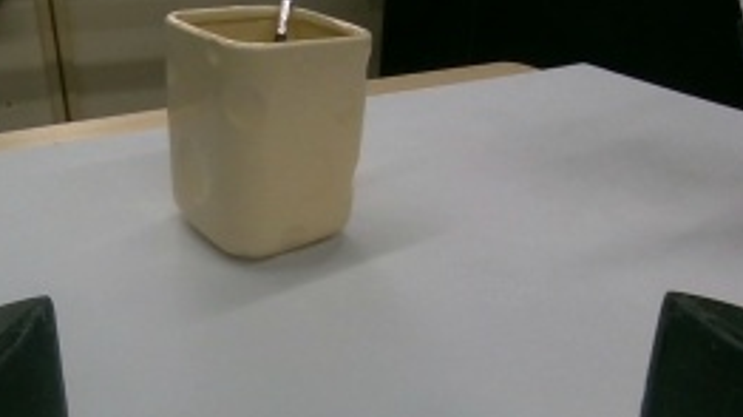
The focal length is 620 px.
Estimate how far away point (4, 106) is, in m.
1.394
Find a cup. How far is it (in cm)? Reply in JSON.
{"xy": [265, 131], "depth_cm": 27.4}
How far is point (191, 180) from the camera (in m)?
0.314
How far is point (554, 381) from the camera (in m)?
0.254
